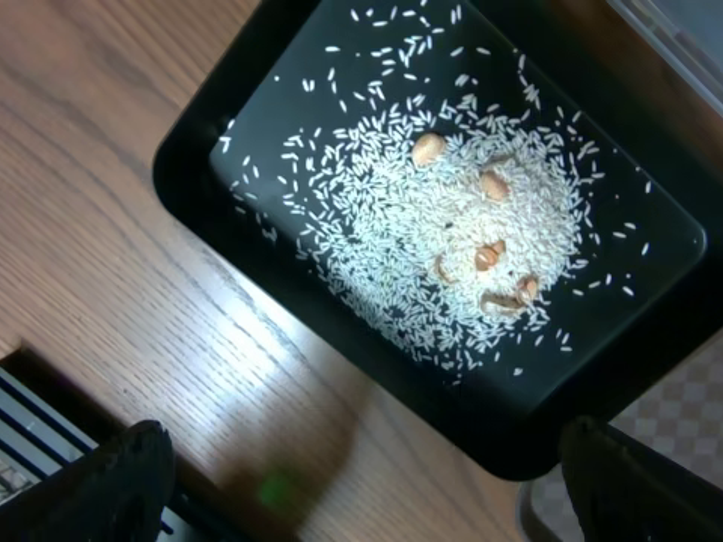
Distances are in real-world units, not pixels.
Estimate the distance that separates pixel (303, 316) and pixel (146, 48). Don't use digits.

Seventeen centimetres.

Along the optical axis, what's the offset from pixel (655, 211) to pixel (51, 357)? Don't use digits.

Six centimetres.

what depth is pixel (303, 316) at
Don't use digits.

Twenty-six centimetres.

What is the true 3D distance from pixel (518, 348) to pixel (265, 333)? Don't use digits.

Fifteen centimetres.

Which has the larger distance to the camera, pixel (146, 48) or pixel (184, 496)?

Pixel (184, 496).

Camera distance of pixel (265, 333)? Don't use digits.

Thirty-one centimetres.

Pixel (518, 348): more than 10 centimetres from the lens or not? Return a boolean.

True

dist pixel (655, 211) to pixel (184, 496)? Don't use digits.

Thirty-five centimetres.

